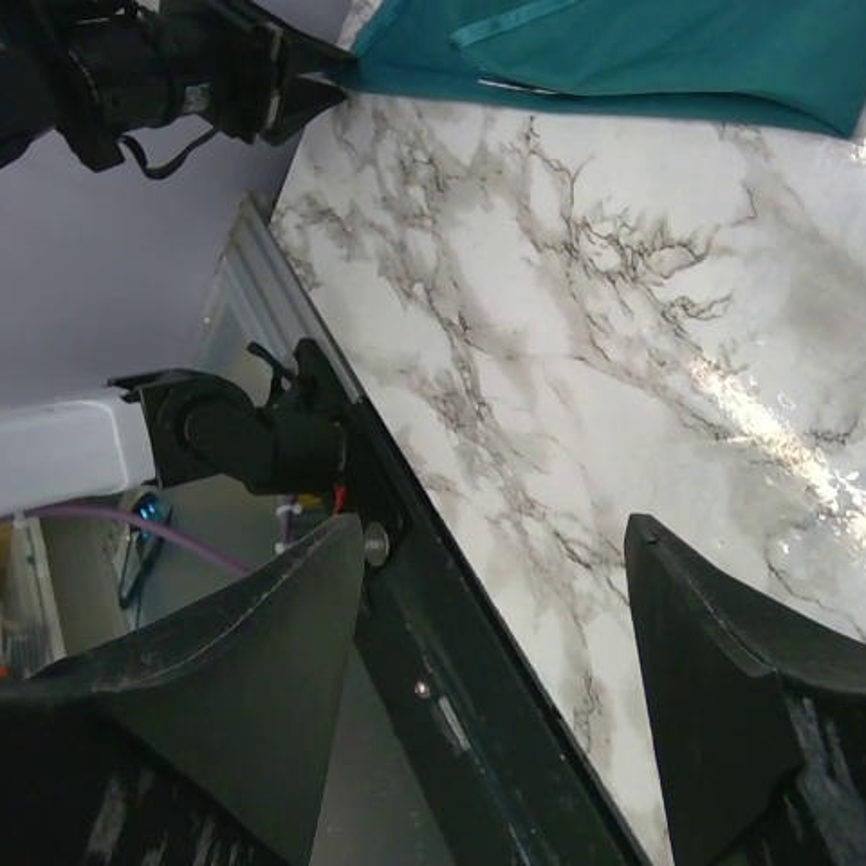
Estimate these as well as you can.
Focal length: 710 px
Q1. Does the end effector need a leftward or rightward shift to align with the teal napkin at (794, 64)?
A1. Confirmed: right.

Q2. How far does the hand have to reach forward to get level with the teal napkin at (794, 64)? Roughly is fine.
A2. About 21 cm, forward only.

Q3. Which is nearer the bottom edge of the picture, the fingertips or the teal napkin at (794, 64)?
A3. The fingertips are nearer the bottom of the picture than the teal napkin at (794, 64).

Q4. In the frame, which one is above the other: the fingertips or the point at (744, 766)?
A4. In the frame, the fingertips are above the point at (744, 766).

